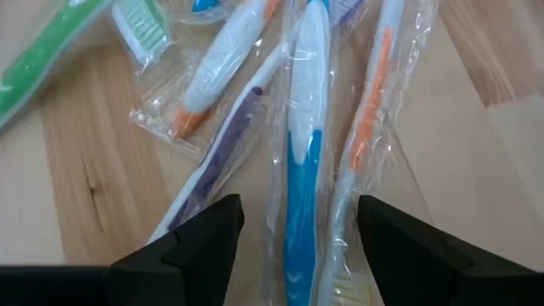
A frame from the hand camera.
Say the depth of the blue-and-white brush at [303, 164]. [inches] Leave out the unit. 3.9
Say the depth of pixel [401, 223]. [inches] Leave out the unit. 3.1
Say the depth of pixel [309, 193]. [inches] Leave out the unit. 3.9
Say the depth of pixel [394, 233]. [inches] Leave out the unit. 3.1
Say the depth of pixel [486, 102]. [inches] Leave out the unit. 5.0
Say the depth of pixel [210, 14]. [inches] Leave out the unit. 4.6
